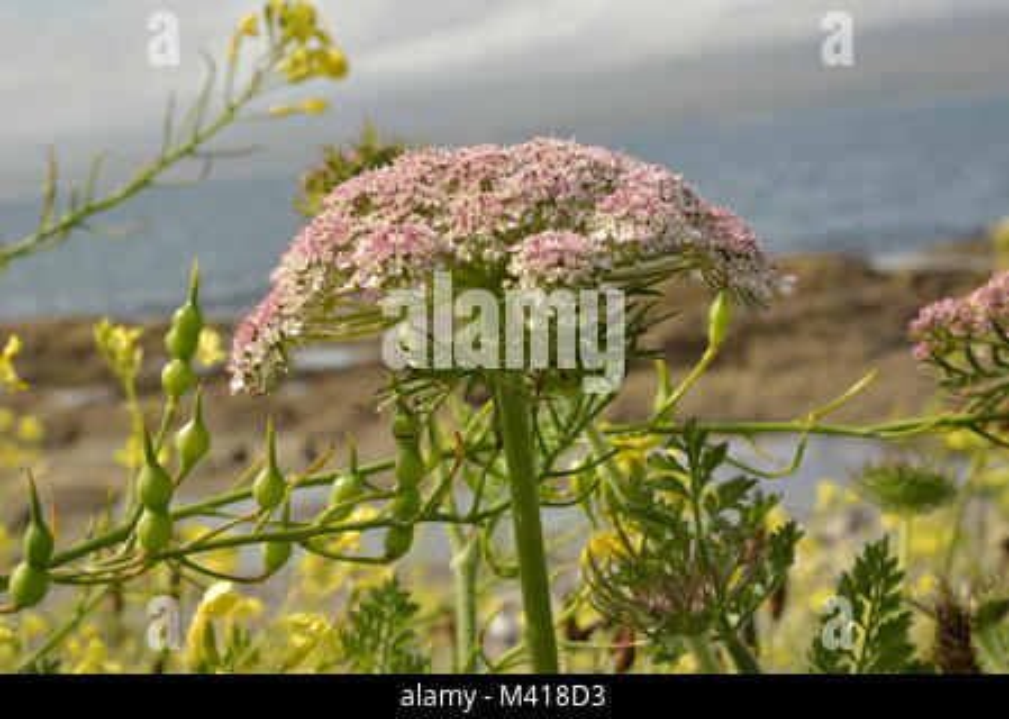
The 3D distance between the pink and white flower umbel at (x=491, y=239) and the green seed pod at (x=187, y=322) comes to 4.9 cm.
